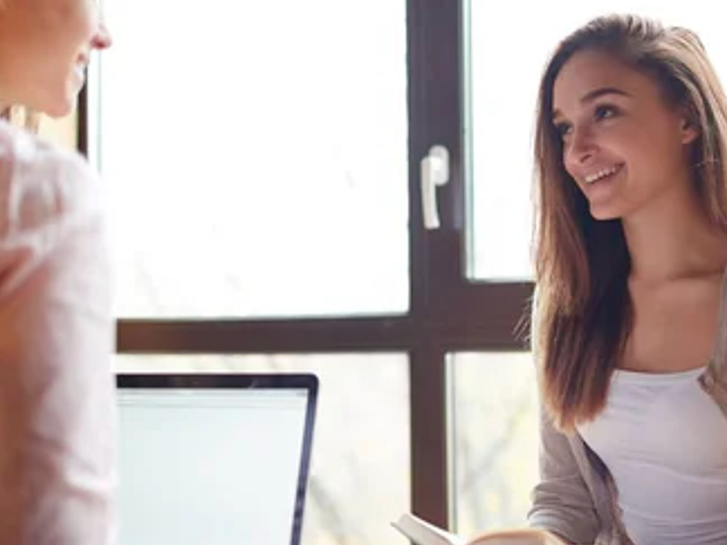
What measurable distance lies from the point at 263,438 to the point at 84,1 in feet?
2.73

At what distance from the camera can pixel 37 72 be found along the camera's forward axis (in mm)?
902

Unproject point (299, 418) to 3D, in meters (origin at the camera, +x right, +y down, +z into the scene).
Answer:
(-0.09, 0.21, 1.58)

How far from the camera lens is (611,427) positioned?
1421mm

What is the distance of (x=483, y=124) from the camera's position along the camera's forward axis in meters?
2.05

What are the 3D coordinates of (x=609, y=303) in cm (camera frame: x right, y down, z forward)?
(35, 5, 153)

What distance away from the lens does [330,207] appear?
2238 mm

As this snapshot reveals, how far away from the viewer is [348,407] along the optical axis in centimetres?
222

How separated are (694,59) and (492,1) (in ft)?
2.27

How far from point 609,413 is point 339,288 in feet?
2.90

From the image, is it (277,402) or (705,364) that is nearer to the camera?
(705,364)

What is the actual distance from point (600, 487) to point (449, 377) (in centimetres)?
59

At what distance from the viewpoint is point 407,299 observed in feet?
6.89

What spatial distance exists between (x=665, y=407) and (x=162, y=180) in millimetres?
1432

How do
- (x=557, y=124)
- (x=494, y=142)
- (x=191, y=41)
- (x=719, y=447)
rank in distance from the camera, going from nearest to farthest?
(x=719, y=447), (x=557, y=124), (x=494, y=142), (x=191, y=41)

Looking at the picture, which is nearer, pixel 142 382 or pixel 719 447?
pixel 719 447

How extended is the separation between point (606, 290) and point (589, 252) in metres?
0.06

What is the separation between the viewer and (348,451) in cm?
224

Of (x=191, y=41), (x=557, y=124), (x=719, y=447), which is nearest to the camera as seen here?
(x=719, y=447)

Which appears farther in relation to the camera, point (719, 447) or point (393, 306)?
point (393, 306)

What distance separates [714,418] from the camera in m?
1.31

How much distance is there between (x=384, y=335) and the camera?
2.09 metres

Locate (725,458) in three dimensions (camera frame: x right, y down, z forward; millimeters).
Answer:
(455, 233, 1309)
